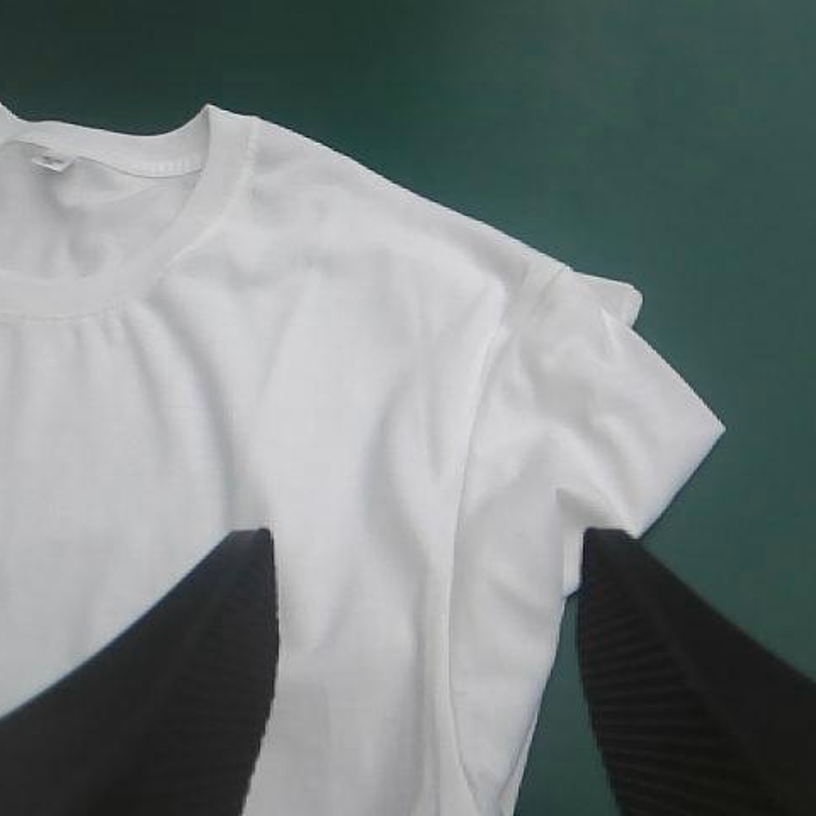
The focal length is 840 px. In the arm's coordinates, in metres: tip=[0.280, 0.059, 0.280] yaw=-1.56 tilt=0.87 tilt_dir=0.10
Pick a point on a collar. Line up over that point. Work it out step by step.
Collar: pixel (99, 220)
Going straight down, the gripper lands at: (467, 732)
Error right in the image ≈ -0.178 m
Error up in the image ≈ 0.231 m
Image right, in the arm's axes = (cos(yaw), sin(yaw)) = (cos(-1.56), sin(-1.56)) = (0.011, -1.000)
Image up, in the arm's axes = (-sin(yaw), cos(yaw)) = (1.000, 0.011)
Move = error right · image right + error up · image up = -0.178 · (0.011, -1.000) + 0.231 · (1.000, 0.011) = (0.229, 0.181) m
Goal = tip + move = (0.280, 0.059) + (0.229, 0.181) = (0.509, 0.240) m
Distance to move = √(0.229² + 0.181²) = 0.292 m
Already lined up (within 0.02 m)? 0.292 ≥ 0.02, so no
